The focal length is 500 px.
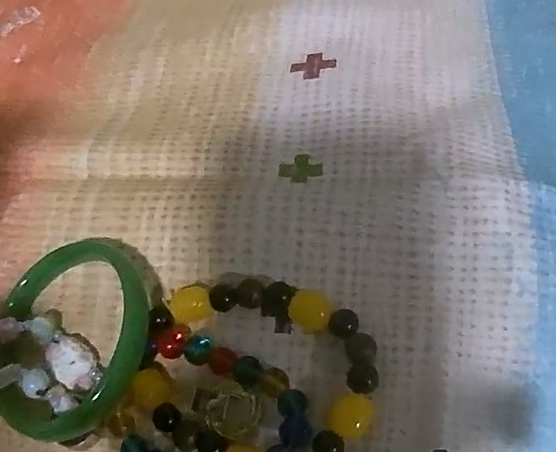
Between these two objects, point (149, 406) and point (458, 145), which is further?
point (458, 145)

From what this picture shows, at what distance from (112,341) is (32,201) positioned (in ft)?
0.249

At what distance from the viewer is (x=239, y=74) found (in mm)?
216

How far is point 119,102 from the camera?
21.7 centimetres

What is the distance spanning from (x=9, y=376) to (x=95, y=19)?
196 mm

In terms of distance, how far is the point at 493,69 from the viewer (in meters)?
0.206

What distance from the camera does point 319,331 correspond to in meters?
0.156

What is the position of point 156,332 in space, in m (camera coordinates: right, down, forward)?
(-0.041, 0.035, 0.162)

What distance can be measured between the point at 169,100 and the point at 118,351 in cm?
11.6

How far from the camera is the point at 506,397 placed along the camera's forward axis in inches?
5.43

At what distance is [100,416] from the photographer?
140mm

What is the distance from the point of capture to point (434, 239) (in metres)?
0.165

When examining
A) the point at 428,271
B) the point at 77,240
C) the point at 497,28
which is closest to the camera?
the point at 428,271

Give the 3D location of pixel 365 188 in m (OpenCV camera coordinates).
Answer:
(0.031, -0.014, 0.178)

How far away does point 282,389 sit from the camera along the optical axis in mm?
148

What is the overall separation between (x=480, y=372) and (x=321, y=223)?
2.88 inches

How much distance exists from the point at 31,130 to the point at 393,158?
163 millimetres

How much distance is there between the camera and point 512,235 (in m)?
0.162

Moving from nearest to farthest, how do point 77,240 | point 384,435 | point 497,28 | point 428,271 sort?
point 384,435
point 428,271
point 77,240
point 497,28

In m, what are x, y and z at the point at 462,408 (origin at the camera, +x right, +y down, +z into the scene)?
(0.057, 0.054, 0.138)

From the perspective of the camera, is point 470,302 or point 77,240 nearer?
point 470,302

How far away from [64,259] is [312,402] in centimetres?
10.7

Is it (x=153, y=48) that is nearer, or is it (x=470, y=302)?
(x=470, y=302)
